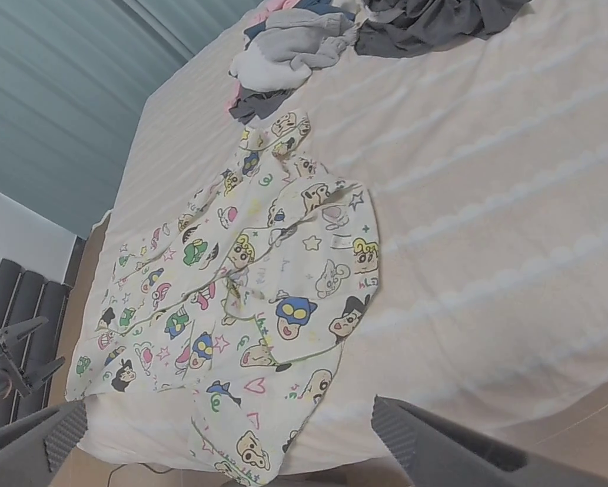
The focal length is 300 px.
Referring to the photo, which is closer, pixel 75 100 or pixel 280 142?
pixel 280 142

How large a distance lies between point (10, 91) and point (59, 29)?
1.639 feet

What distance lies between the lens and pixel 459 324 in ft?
0.864

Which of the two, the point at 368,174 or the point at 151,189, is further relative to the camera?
the point at 151,189

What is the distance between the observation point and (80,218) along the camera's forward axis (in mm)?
1961

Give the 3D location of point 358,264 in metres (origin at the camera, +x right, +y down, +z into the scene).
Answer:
(0.059, 0.022, 0.339)

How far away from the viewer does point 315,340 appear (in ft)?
0.993

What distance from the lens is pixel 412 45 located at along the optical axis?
44.0cm

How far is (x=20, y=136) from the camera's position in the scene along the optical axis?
129.9 cm

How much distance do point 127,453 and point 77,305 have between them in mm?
1772

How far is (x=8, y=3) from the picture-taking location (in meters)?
0.775

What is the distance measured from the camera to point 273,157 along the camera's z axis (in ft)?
1.441

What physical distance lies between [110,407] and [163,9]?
163.9 centimetres

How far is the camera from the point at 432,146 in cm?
36.4

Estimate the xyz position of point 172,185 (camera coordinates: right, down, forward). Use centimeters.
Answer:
(-30.7, -14.0, 66.8)

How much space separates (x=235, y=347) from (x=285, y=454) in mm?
136

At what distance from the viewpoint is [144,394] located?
38.0 centimetres

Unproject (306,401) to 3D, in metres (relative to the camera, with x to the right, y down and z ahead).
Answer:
(0.008, 0.157, 0.288)

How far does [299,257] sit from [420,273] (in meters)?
0.141

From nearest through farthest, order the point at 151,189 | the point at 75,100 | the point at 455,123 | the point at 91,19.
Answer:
the point at 455,123, the point at 151,189, the point at 91,19, the point at 75,100

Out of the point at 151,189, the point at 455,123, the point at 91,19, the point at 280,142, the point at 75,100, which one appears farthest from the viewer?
the point at 75,100

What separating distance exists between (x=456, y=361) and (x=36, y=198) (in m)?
2.524

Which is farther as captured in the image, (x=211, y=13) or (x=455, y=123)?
(x=211, y=13)
